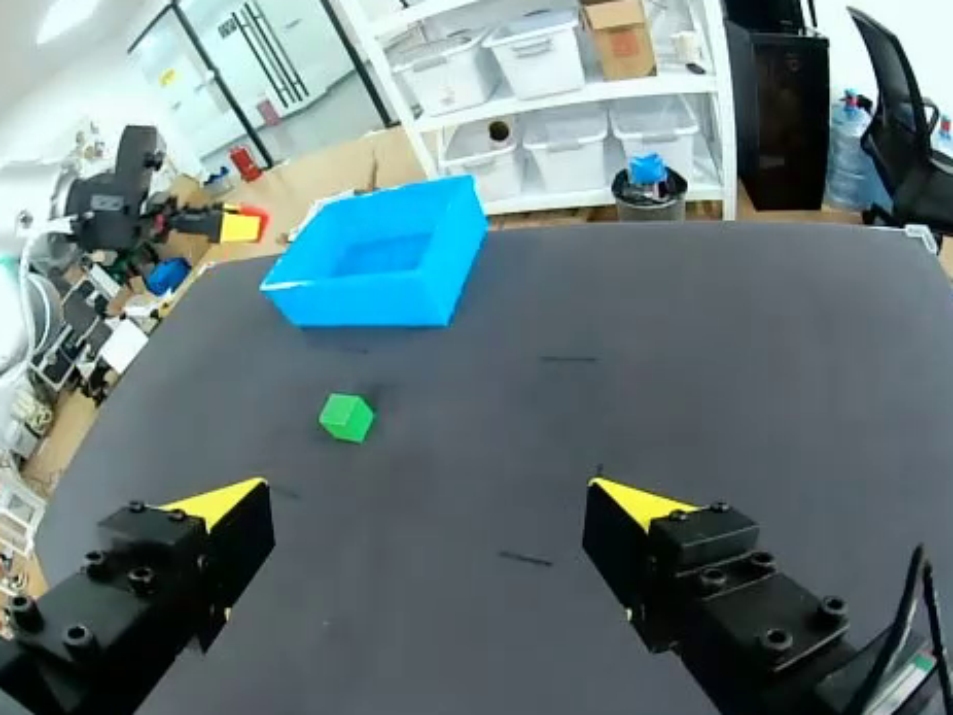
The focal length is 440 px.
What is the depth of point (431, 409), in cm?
35.9
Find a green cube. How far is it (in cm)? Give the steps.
Position in the image: (348, 417)
Opposite edges: (323, 404), (371, 428)
Span in pixels = √((371 - 323)² + (428 - 404)²) = 54 px
Actual span ≈ 4.6 cm
Depth = focal length · actual span / span in pixels = 440 · 4.6 / 54 = 37.5 cm
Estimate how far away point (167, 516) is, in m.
0.07
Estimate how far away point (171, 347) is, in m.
0.63
